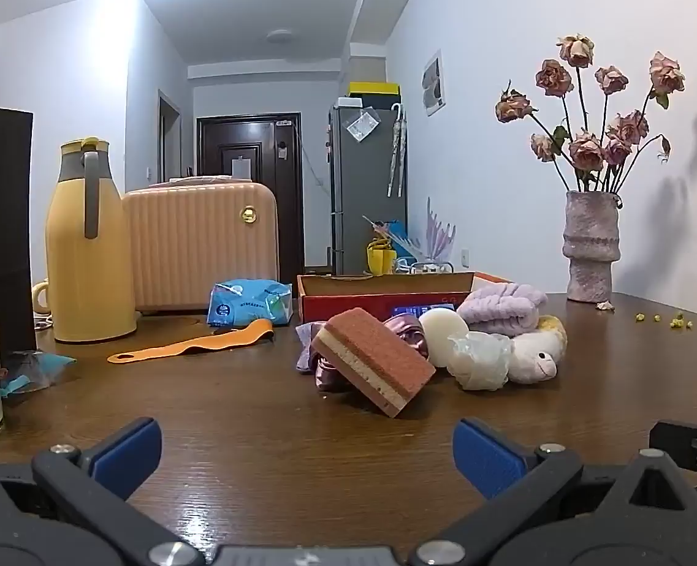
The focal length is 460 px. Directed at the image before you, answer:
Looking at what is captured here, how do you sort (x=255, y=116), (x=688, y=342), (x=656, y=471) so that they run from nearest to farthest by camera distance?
(x=656, y=471) < (x=688, y=342) < (x=255, y=116)

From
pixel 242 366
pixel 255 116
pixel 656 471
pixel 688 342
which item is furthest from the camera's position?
pixel 255 116

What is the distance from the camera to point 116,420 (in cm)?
35.0

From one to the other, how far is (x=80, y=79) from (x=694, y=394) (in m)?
3.462

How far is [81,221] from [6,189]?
163 mm

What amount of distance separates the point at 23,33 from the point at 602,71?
12.090 ft

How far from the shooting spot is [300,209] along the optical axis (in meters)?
5.007

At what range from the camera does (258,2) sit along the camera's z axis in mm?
3164

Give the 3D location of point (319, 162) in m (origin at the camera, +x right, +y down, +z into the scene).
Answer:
(-0.305, -1.343, 4.959)

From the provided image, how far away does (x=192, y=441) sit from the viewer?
0.324 meters

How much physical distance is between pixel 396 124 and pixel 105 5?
7.774 ft

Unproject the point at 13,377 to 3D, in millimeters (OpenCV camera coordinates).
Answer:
(-342, 94, 372)

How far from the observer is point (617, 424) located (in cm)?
33.6

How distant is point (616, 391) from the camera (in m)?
0.406

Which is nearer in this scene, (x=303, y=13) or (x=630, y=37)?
(x=630, y=37)

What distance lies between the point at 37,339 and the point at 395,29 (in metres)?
3.574

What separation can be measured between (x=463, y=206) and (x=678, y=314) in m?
1.614

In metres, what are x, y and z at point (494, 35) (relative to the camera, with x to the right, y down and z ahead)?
(0.640, -1.060, 1.686)

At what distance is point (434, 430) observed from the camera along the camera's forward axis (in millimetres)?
350

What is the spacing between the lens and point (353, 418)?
37.5 centimetres

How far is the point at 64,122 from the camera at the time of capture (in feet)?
8.441

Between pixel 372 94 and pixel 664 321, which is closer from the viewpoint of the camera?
pixel 664 321

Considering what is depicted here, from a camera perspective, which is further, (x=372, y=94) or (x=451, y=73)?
(x=372, y=94)
